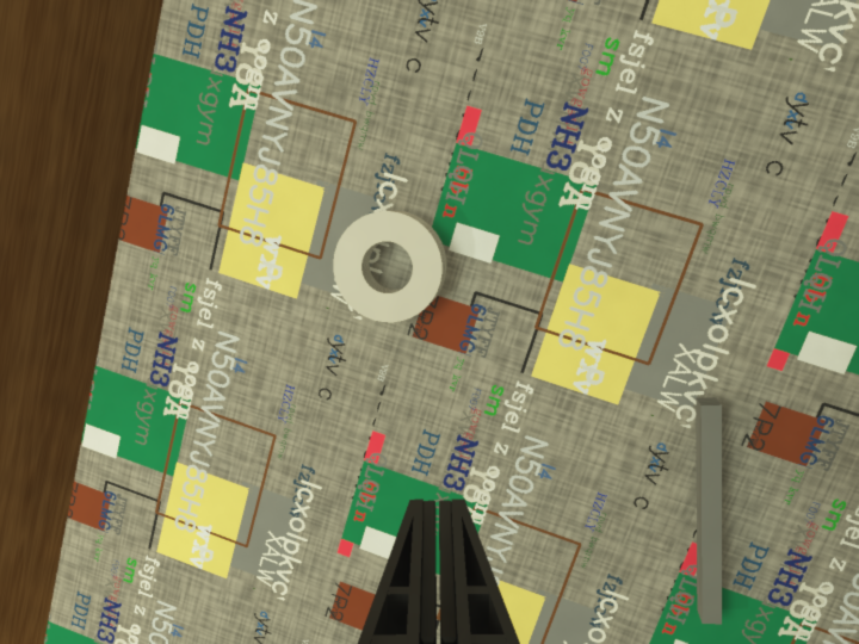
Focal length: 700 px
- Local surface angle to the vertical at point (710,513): 90°
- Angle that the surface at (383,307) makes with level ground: 0°
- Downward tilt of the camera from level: 75°
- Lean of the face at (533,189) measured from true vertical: 90°
